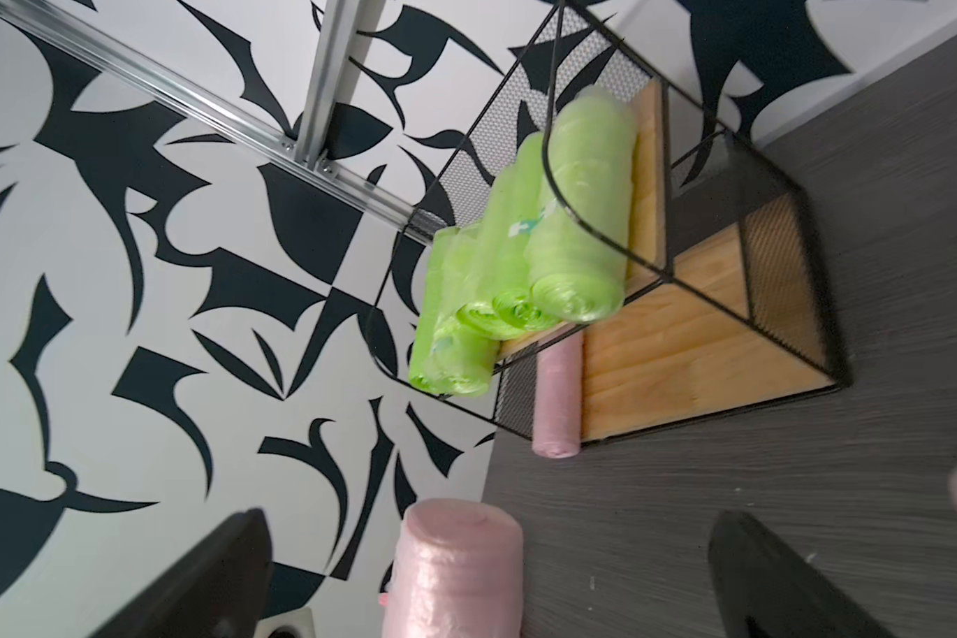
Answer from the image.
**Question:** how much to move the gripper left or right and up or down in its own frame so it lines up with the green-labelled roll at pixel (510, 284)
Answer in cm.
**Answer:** It's 0.6cm to the right and 5.4cm down in the gripper's frame.

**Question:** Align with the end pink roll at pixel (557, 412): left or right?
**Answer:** Confirmed: right.

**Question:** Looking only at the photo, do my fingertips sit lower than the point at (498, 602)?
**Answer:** No.

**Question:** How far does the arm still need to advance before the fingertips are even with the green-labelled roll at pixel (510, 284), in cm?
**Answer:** Approximately 19.7cm.

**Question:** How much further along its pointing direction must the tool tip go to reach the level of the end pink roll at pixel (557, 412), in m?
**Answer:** About 0.300m.

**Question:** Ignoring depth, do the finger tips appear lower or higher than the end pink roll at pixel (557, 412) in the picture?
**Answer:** In the picture, the finger tips appear lower than the end pink roll at pixel (557, 412).

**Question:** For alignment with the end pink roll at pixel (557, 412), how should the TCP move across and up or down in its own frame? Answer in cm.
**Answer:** The alignment correction needed for the end pink roll at pixel (557, 412) in the gripper's frame is 5.7cm to the right and 24.6cm down.

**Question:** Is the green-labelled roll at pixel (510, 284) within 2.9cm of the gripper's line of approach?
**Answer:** No.

